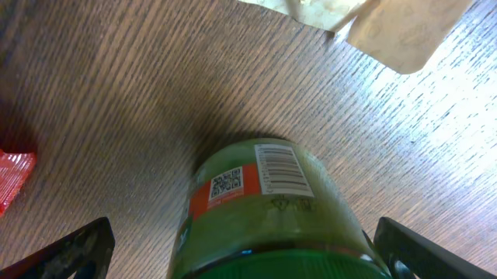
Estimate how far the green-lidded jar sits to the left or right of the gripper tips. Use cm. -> 0.6 centimetres right
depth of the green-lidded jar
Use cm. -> 6.1 centimetres
